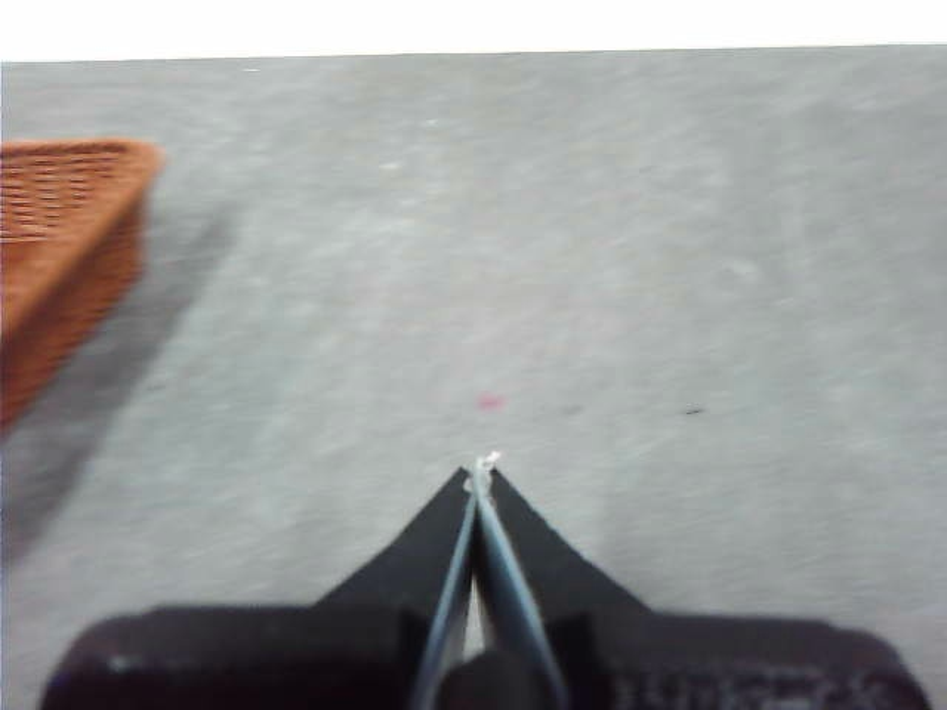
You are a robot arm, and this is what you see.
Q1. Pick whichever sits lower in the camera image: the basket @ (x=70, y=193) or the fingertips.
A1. the fingertips

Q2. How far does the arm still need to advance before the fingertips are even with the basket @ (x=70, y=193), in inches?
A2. 11.0 in

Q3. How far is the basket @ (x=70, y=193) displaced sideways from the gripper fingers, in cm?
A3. 23.8 cm to the left

